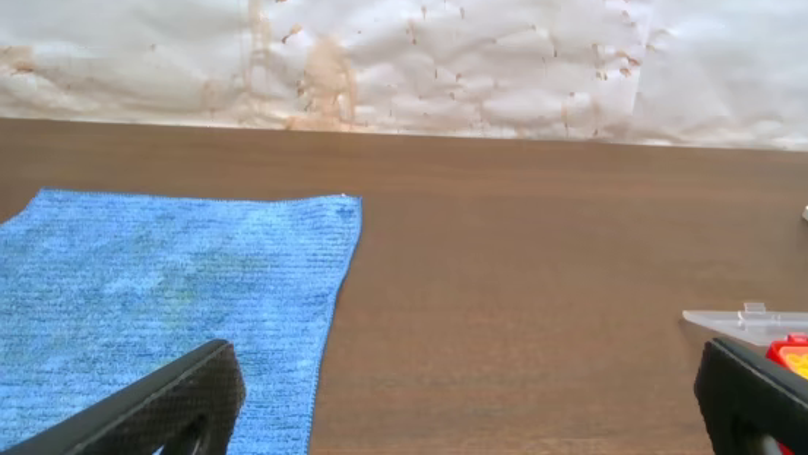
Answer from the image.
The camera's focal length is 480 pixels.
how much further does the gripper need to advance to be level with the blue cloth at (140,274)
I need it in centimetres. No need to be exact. 20 centimetres
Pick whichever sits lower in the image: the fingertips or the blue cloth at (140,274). the fingertips
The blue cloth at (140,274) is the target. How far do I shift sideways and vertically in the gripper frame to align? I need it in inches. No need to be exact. 10 inches to the left, 5 inches down
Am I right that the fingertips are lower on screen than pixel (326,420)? no
